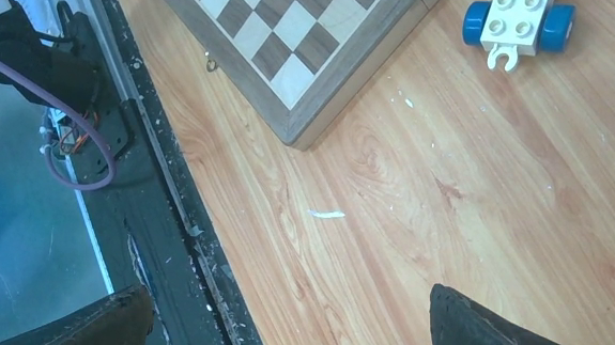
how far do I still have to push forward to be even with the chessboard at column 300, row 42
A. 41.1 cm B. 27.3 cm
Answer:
B.
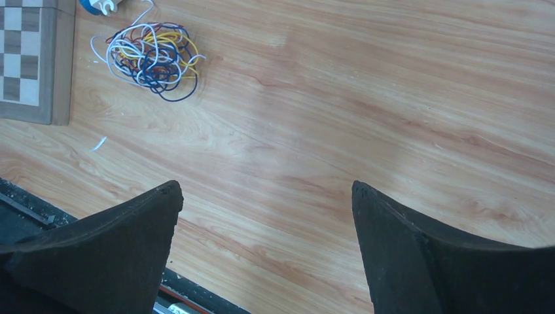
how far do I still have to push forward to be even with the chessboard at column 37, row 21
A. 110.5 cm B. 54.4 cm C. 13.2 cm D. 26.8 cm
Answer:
D.
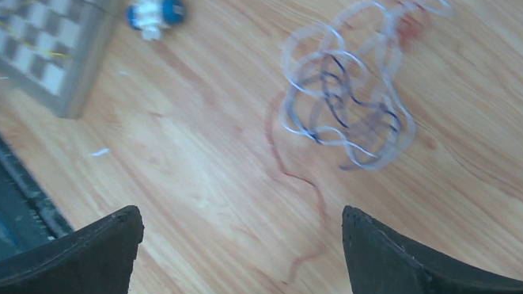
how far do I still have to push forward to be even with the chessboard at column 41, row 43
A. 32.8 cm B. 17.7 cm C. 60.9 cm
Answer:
A.
